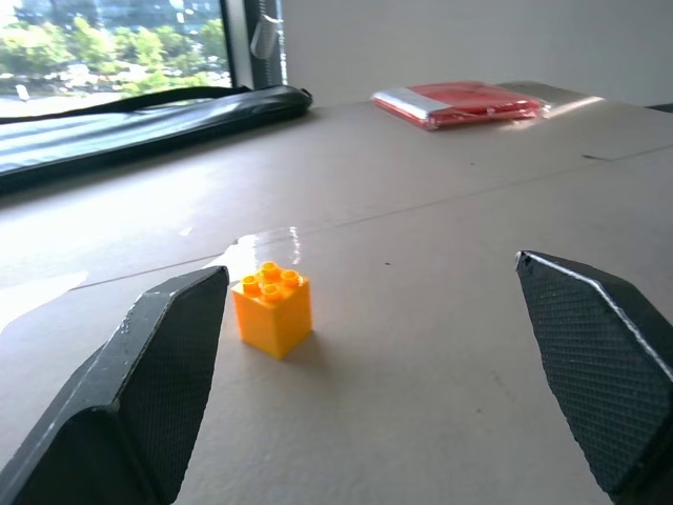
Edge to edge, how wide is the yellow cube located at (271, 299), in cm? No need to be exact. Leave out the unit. 5
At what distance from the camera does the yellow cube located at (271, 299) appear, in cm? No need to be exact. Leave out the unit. 21
